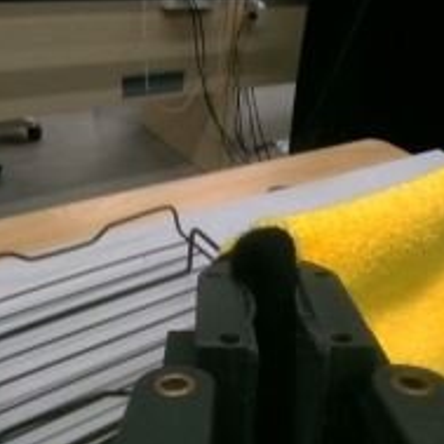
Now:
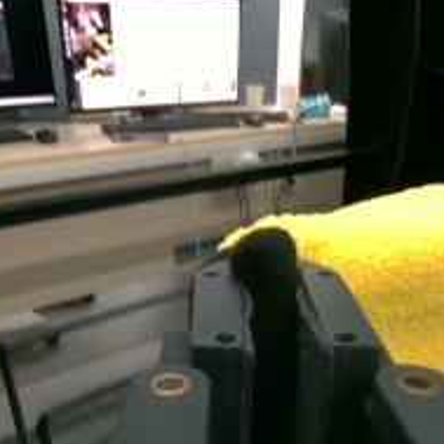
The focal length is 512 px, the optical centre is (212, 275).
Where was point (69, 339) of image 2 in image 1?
[11, 172]
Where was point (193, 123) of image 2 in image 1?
out of view
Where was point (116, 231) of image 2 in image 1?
[57, 48]
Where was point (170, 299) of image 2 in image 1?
[120, 143]
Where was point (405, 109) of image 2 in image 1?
out of view
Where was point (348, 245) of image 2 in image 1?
moved
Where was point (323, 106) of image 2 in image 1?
out of view
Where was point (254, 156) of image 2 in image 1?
out of view
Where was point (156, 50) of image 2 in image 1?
out of view
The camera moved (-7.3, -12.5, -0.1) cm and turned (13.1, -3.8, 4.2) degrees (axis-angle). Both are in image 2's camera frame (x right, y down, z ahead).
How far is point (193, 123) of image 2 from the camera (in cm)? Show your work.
Match in image 1: out of view, so can't triangulate
Depth: about 168.1 cm
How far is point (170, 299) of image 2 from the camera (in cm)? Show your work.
Match in image 1: (120, 143)
Lens distortion: small
Corrected for the turn = (120, 143) rotated by (-13.1, 3.8, -4.2) degrees = (152, 269)
Shift in y = 269 - 299 = -30 px
Pixels from centre = 269 - 275 = -6 px
Depth = (focal length * move down - pixels from centre * move ahead) / shift = (512 * (-12.5) - (-6) * (-0.1)) / (-30) = (-6400 - 0.6) / (-30) = -6400.6 / (-30) = 213.4 cm
